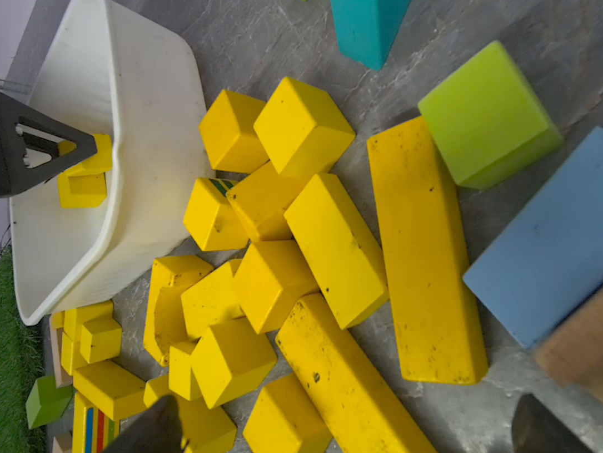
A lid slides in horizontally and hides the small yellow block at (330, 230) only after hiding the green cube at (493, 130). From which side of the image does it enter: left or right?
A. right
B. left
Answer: A
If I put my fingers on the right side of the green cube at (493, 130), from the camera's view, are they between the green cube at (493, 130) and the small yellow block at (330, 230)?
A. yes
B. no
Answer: B
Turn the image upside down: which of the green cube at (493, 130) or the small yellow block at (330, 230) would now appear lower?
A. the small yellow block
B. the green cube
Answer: B
